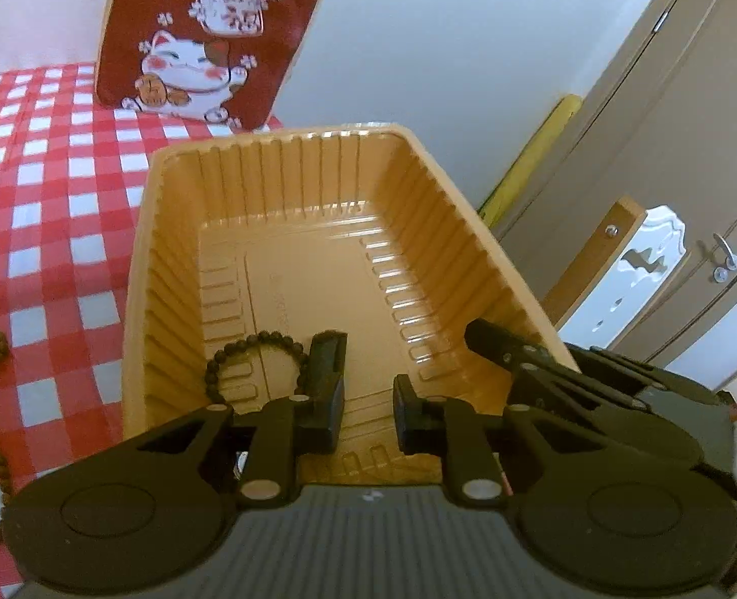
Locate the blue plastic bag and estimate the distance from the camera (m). The camera can't see the blue plastic bag from here.
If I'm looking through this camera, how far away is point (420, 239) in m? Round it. 0.28 m.
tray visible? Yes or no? Yes.
